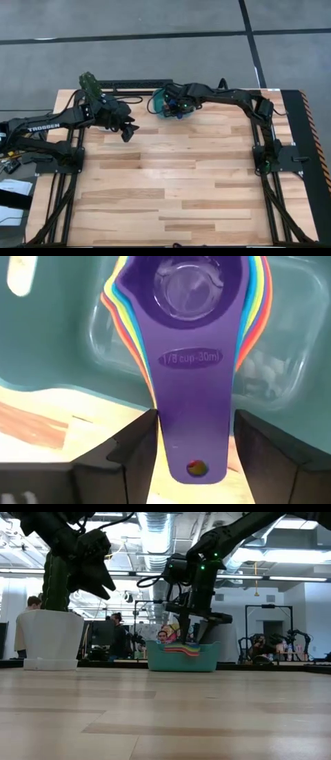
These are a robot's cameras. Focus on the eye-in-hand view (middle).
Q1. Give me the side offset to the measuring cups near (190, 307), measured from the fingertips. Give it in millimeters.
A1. left: 5 mm

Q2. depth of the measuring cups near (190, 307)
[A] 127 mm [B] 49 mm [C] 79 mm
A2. C

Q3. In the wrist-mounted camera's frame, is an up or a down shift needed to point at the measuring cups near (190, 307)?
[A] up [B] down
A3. A

